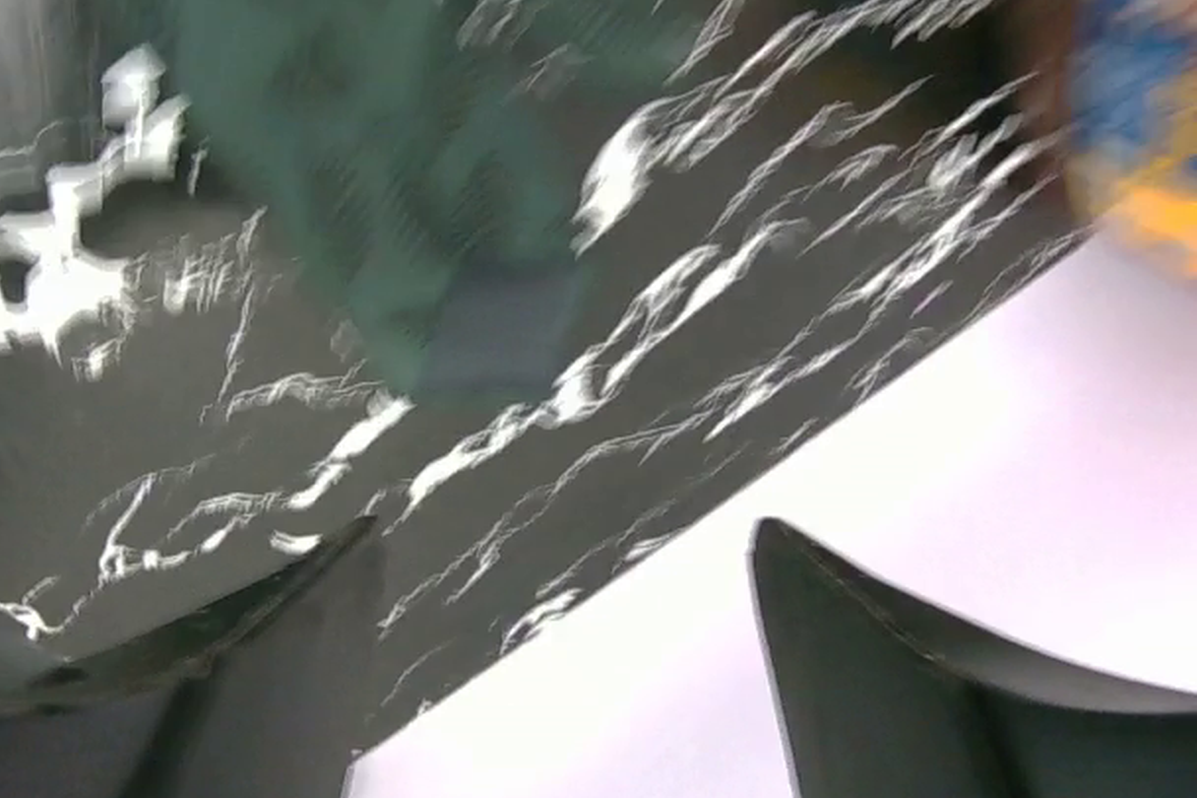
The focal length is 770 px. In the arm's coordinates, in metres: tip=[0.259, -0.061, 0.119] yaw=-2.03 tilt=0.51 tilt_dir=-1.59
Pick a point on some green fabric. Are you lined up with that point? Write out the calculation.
Green fabric: at (390, 140)
Spot straight below the gripper: (398, 288)
Gap right in the picture: about 0.004 m
Gap up in the picture: about 0.043 m
Picture right, in the arm's axes = (cos(yaw), sin(yaw)) = (cos(-2.03), sin(-2.03)) = (-0.443, -0.896)
Picture up, in the arm's axes = (-sin(yaw), cos(yaw)) = (0.896, -0.443)
Move = gap right * picture right + gap up * picture up = 0.004 * (-0.443, -0.896) + 0.043 * (0.896, -0.443) = (0.037, -0.023) m
New position = tip + move = (0.259, -0.061) + (0.037, -0.023) = (0.296, -0.084) m
Distance to move = sqrt(0.037^2 + (-0.023)^2) = 0.044 m
Lined up (within 0.02 m)? 0.044 >= 0.02, so no
